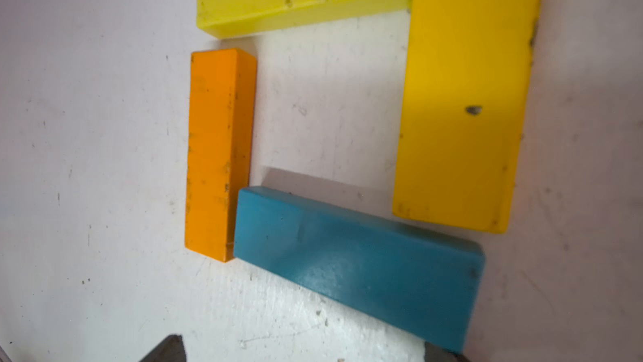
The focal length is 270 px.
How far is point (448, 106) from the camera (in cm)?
7.8
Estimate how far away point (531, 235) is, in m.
0.084
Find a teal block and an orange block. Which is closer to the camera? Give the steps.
Teal block: at (399, 271), depth ≈ 8.9 cm
Orange block: at (221, 70), depth ≈ 11.7 cm
Depths: 8.9 < 11.7
Closer: teal block
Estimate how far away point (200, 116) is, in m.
0.126
